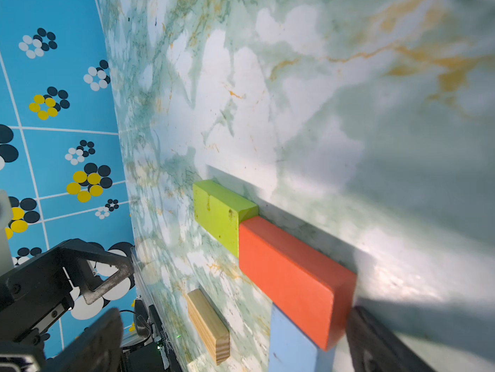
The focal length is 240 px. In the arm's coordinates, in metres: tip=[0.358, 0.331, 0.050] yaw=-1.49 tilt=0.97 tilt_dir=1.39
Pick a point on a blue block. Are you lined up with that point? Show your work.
Blue block: at (300, 364)
Going straight down, the gripper lands at: (276, 295)
Error right in the picture: about 0.014 m
Error up in the picture: about -0.026 m
Picture right, in the arm's axes = (cos(yaw), sin(yaw)) = (cos(-1.49), sin(-1.49)) = (0.081, -0.997)
Picture up, in the arm's axes = (-sin(yaw), cos(yaw)) = (0.997, 0.081)
Move = error right * picture right + error up * picture up = 0.014 * (0.081, -0.997) + (-0.026) * (0.997, 0.081) = (-0.025, -0.016) m
Goal = tip + move = (0.358, 0.331) + (-0.025, -0.016) = (0.333, 0.315) m
Distance to move = sqrt((-0.025)^2 + (-0.016)^2) = 0.030 m
Lined up (within 0.02 m)? 0.030 >= 0.02, so no
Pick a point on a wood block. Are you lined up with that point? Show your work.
Wood block: at (305, 282)
Going straight down, the gripper lands at: (276, 295)
Error right in the picture: about 0.014 m
Error up in the picture: about 0.015 m
Picture right, in the arm's axes = (cos(yaw), sin(yaw)) = (cos(-1.49), sin(-1.49)) = (0.081, -0.997)
Picture up, in the arm's axes = (-sin(yaw), cos(yaw)) = (0.997, 0.081)
Move = error right * picture right + error up * picture up = 0.014 * (0.081, -0.997) + 0.015 * (0.997, 0.081) = (0.016, -0.013) m
Goal = tip + move = (0.358, 0.331) + (0.016, -0.013) = (0.374, 0.318) m
Distance to move = sqrt(0.016^2 + (-0.013)^2) = 0.021 m
Lined up (within 0.02 m)? 0.021 >= 0.02, so no
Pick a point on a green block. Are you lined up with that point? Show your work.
Green block: at (222, 208)
Going straight down, the gripper lands at: (276, 295)
Error right in the picture: about -0.047 m
Error up in the picture: about 0.025 m
Picture right, in the arm's axes = (cos(yaw), sin(yaw)) = (cos(-1.49), sin(-1.49)) = (0.081, -0.997)
Picture up, in the arm's axes = (-sin(yaw), cos(yaw)) = (0.997, 0.081)
Move = error right * picture right + error up * picture up = -0.047 * (0.081, -0.997) + 0.025 * (0.997, 0.081) = (0.021, 0.049) m
Goal = tip + move = (0.358, 0.331) + (0.021, 0.049) = (0.379, 0.380) m
Distance to move = sqrt(0.021^2 + 0.049^2) = 0.053 m
Lined up (within 0.02 m)? 0.053 >= 0.02, so no
